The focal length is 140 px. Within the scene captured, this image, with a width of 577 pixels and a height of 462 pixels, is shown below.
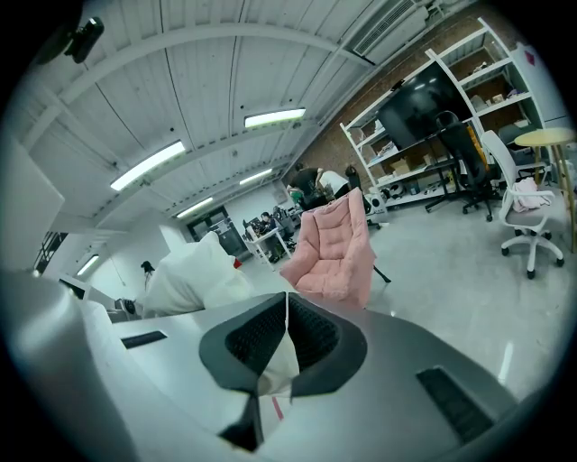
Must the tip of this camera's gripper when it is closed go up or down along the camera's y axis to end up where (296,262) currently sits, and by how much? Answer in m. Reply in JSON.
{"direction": "down", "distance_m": 0.200}

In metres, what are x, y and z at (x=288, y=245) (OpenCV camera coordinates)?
(-0.002, 0.422, 3.526)

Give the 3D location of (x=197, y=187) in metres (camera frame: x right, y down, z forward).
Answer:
(-2.623, -1.236, 3.453)

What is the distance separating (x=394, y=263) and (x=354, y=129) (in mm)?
2862

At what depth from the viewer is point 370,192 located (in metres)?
3.133

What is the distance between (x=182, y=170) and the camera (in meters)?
2.384

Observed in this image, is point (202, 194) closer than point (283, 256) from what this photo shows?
No

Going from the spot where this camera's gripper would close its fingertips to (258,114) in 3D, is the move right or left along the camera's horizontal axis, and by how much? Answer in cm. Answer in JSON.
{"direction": "left", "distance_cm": 46.3}

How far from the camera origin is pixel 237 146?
9.157ft

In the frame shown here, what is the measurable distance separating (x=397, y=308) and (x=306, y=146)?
460.4 centimetres

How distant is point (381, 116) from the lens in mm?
1450

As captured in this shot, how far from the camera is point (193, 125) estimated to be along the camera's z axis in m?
1.566

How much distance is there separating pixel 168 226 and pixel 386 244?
16.933 ft

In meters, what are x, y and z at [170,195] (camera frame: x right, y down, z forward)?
(-3.113, -0.912, 2.907)

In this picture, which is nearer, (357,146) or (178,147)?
(178,147)

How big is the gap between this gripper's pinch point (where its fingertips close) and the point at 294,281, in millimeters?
934

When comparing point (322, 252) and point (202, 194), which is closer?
point (322, 252)

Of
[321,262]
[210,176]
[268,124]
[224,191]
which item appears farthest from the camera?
[224,191]

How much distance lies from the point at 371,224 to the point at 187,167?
12.792 feet

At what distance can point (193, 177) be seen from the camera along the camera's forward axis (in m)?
2.891

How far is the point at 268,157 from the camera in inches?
164.62

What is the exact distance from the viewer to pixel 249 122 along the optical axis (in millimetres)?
1771

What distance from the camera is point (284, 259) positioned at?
323.1 centimetres

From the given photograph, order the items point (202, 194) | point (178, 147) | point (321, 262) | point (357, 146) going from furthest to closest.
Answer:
point (202, 194) > point (357, 146) > point (178, 147) > point (321, 262)

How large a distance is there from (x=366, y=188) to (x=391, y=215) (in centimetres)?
123.2

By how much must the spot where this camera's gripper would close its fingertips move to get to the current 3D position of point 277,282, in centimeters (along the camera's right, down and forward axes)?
(-18.5, 88.5, 220.1)

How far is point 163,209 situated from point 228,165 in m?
2.420
